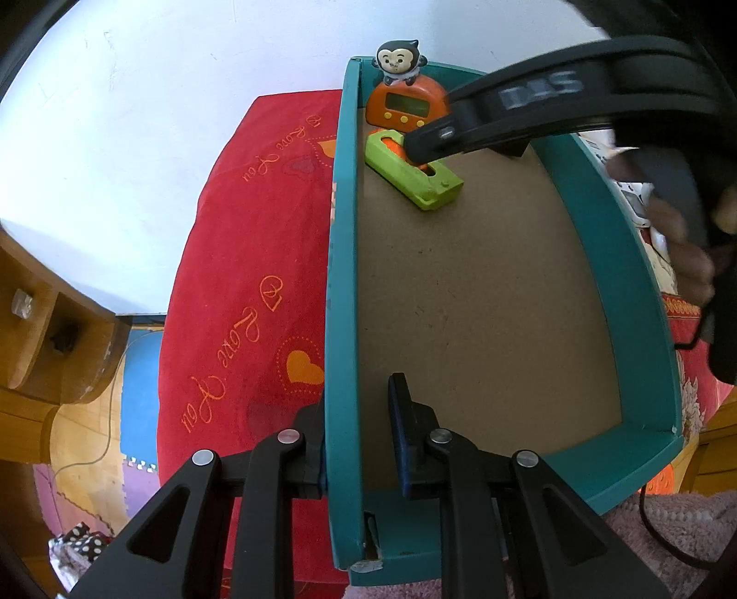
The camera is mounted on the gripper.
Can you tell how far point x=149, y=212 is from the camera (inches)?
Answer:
That's 13.3 in.
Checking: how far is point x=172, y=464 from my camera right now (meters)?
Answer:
That's 0.101 m.
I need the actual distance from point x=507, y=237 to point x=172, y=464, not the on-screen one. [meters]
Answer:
roughly 0.224 m
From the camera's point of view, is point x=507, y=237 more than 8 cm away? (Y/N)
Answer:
Y
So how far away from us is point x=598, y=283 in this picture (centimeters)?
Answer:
Maybe 14.3 cm.
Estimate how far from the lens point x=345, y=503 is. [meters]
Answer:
Looks like 0.062 m.
